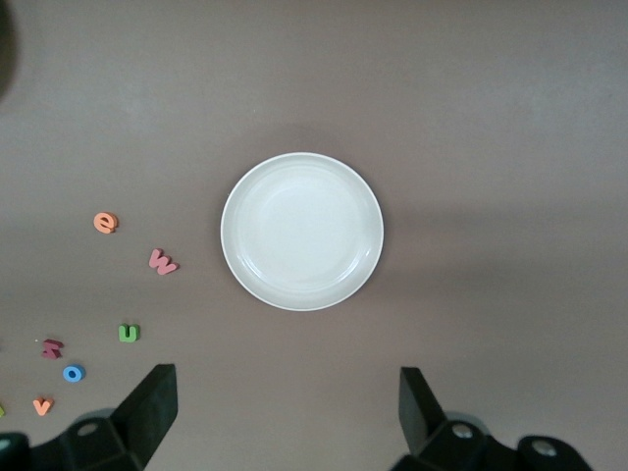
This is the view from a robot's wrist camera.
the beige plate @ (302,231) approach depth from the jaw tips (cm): 32
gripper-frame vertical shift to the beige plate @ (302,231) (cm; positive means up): 3
